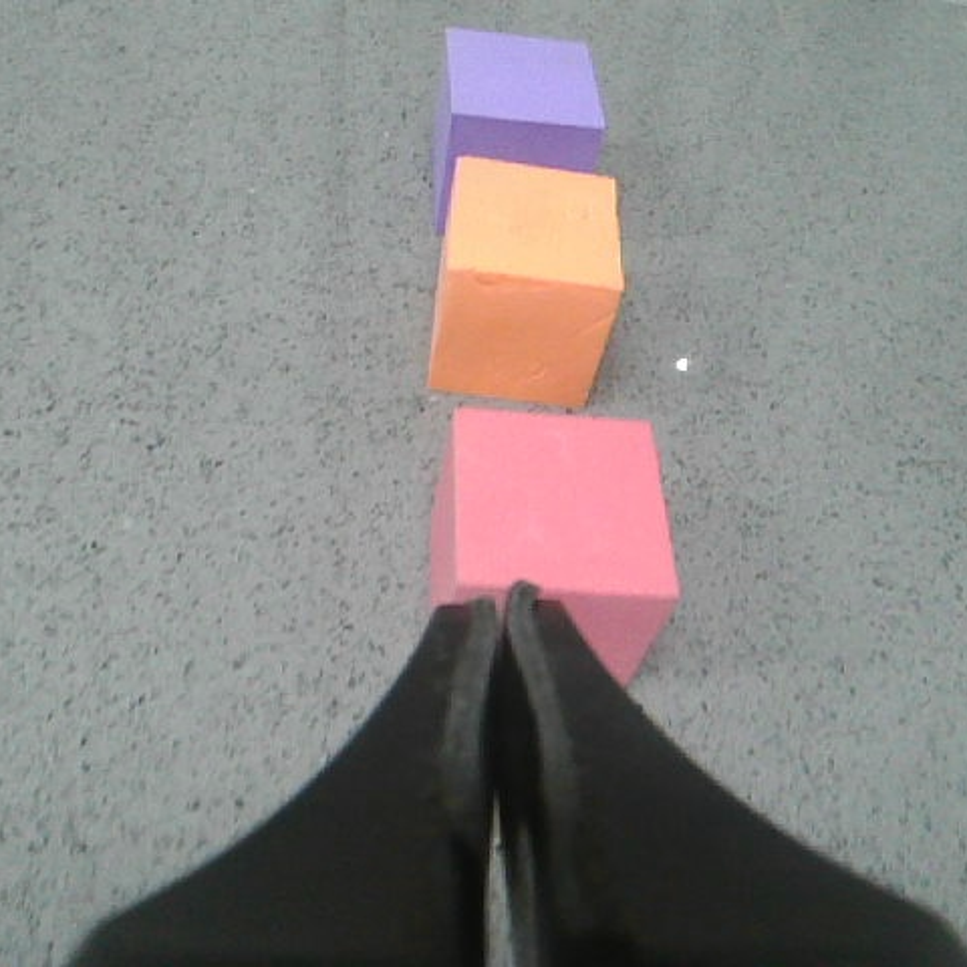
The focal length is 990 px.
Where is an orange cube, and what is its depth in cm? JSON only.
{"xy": [528, 277], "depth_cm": 32.3}
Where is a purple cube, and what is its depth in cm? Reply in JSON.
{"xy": [520, 95], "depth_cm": 39.1}
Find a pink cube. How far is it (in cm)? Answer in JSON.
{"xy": [550, 502], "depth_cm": 27.0}
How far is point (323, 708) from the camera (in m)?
0.286
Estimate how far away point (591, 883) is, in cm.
6.4
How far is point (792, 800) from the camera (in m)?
0.290
